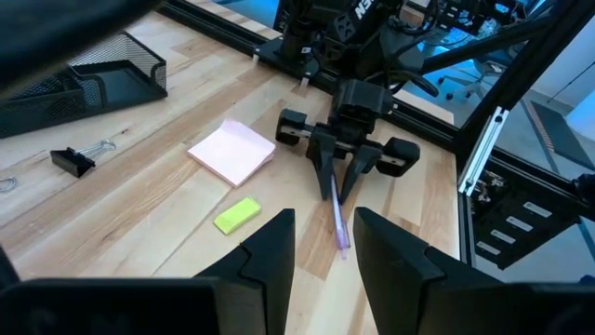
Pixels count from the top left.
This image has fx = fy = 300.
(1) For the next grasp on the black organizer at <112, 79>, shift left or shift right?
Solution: Left.
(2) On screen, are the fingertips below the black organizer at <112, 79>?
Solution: Yes.
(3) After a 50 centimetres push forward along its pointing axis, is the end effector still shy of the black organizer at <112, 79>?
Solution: No.
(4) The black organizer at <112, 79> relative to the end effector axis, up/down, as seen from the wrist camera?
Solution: Up by 3.2 centimetres.
